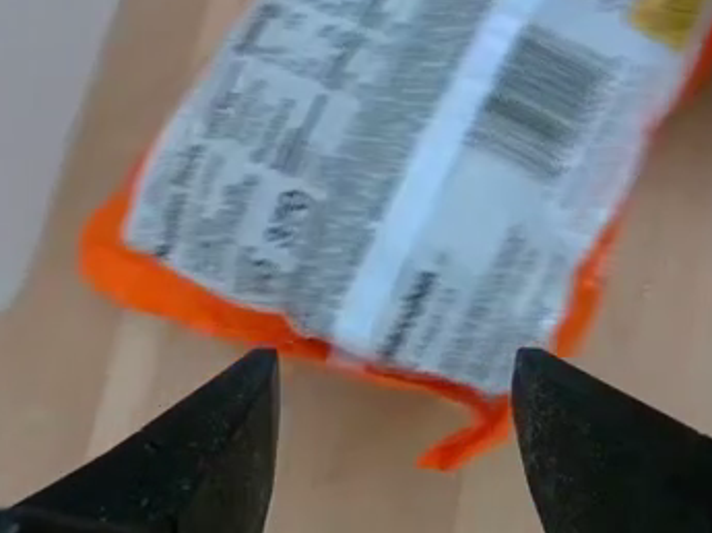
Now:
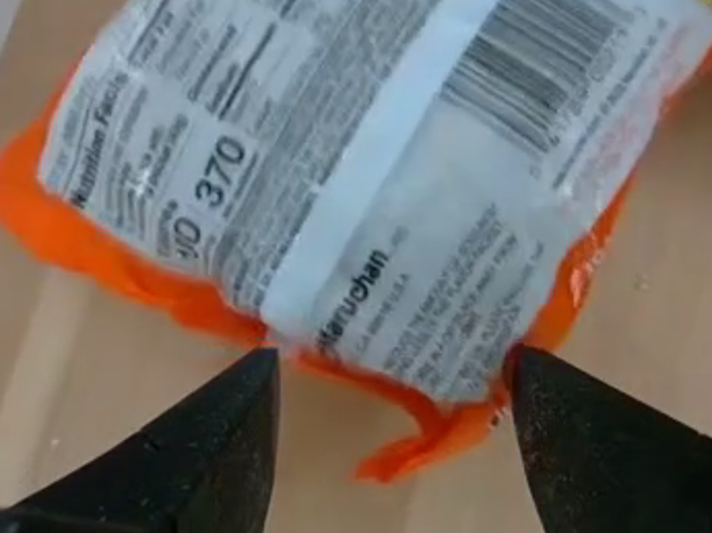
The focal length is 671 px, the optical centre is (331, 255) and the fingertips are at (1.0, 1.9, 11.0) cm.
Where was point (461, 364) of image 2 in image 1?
[502, 361]
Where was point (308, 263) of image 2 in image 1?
[369, 287]
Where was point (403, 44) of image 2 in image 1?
[430, 103]
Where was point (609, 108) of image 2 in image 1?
[602, 139]
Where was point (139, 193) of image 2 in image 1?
[217, 242]
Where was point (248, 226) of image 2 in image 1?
[315, 261]
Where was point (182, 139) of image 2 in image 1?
[255, 194]
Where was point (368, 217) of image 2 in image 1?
[415, 245]
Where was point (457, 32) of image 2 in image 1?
[472, 90]
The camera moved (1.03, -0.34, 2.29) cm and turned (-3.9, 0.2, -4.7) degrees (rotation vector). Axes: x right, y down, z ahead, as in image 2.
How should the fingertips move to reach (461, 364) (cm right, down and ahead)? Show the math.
In image 1: (502, 361)
Lens distortion: small
Corrected for the turn = (502, 361) rotated by (3.9, -0.2, 4.7) degrees = (491, 328)
Parallax in y = 328 − 364 = -36 px
Pixels from centre = 328 − 255 = 73 px
Depth = (focal length × move down − pixels from centre × move ahead) ÷ parallax = (671 × (-0.34) − 73 × 2.29) ÷ (-36) = (-228.14 − 167.17) ÷ (-36) = -395.31 ÷ (-36) = 11.0 cm
Right of the camera = (x − centre x) × depth ÷ focal length = (461 − 331) × 11.0 ÷ 671 = 2.1 cm
Down from the camera = (y − centre y) × depth ÷ focal length = (364 − 255) × 11.0 ÷ 671 = 1.8 cm
From the fingertips = (right, down, depth) − fingertips = (2.1, 1.8, 11.0) − (1.0, 1.9, 11.0) = (1.1, -0.1, 0.0) cm
Between the fingers? yes
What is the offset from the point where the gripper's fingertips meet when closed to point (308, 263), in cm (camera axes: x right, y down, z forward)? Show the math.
In image 1: (369, 287)
Lens distortion: small
Corrected for the turn = (369, 287) rotated by (3.9, -0.2, 4.7) degrees = (366, 244)
Parallax in x = 366 − 308 = 58 px
Pixels from centre = 366 − 331 = 35 px
Depth = (focal length × move right − pixels from centre × move ahead) ÷ parallax = (671 × 1.03 − 35 × 2.29) ÷ 58 = (691.13 − 80.15) ÷ 58 = 610.98 ÷ 58 = 10.5 cm
Right of the camera = (x − centre x) × depth ÷ focal length = (308 − 331) × 10.5 ÷ 671 = -0.4 cm
Down from the camera = (y − centre y) × depth ÷ focal length = (263 − 255) × 10.5 ÷ 671 = 0.1 cm
From the fingertips = (right, down, depth) − fingertips = (-0.4, 0.1, 10.5) − (1.0, 1.9, 11.0) = (-1.4, -1.8, -0.5) cm
Between the fingers? no
